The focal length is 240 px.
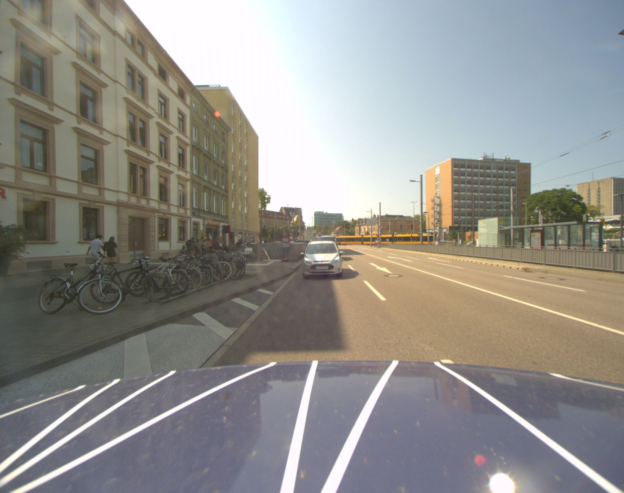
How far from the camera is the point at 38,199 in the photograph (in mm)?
11173

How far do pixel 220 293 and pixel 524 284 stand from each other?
1048 cm

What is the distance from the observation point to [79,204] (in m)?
13.1

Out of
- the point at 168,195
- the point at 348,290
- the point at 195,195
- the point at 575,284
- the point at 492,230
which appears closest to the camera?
the point at 348,290

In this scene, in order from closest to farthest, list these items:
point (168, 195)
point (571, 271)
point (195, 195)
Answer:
1. point (571, 271)
2. point (168, 195)
3. point (195, 195)

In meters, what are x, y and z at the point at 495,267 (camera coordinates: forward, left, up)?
(14.24, -11.13, -1.29)

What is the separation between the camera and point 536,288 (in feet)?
25.4

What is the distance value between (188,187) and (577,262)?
91.7ft

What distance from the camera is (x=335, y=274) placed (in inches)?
383

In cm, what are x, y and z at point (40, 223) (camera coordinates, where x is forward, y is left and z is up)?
(1180, 1327, 114)

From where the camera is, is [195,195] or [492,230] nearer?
[195,195]

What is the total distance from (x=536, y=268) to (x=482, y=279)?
17.3ft

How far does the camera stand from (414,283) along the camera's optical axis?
28.6 ft

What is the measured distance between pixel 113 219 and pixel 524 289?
2108cm

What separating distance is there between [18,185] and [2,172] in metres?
0.62

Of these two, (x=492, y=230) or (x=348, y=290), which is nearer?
(x=348, y=290)

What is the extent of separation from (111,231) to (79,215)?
2135 millimetres

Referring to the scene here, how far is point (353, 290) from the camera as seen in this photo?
7.93m

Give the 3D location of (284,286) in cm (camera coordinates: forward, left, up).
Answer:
(901, 103, -152)

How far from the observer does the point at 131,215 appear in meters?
16.4

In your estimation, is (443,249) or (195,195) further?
(195,195)

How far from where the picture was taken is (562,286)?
27.0ft

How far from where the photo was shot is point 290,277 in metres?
11.3
